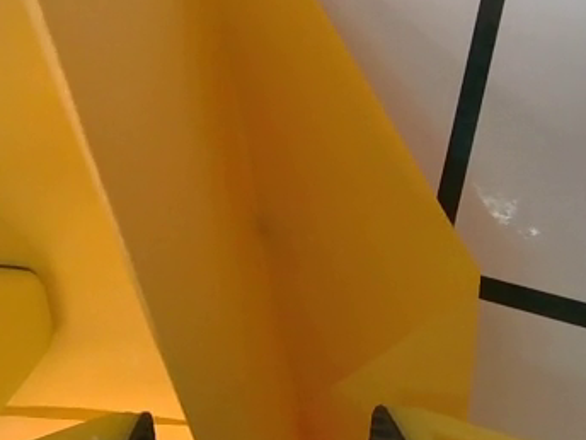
The range from the camera to the spot at (469, 415) is 0.121 m.
In the real scene, the spot at (125, 311) and the spot at (469, 415) are separated by 0.066 m, point to point.
The camera sees the spot at (125, 311) at a depth of 0.128 m.
The spot at (547, 237) appears at a camera distance of 0.114 m.
